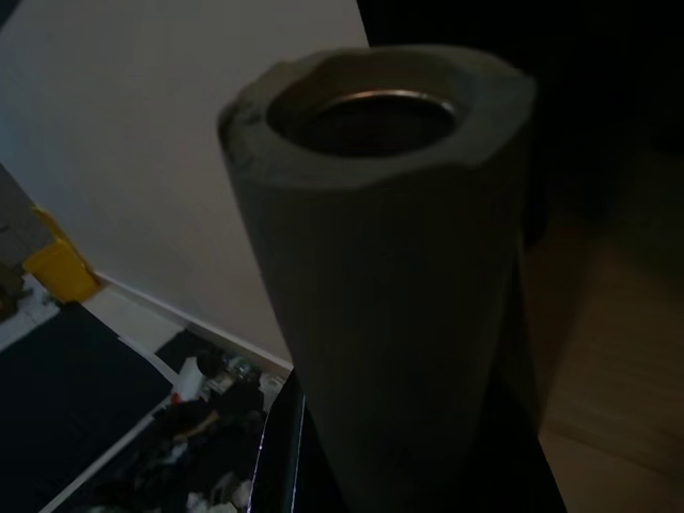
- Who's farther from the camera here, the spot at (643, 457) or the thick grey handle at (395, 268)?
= spot at (643, 457)
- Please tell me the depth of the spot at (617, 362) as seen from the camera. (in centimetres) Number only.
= 92.8
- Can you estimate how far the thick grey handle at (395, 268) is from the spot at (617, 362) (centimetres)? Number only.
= 108.2
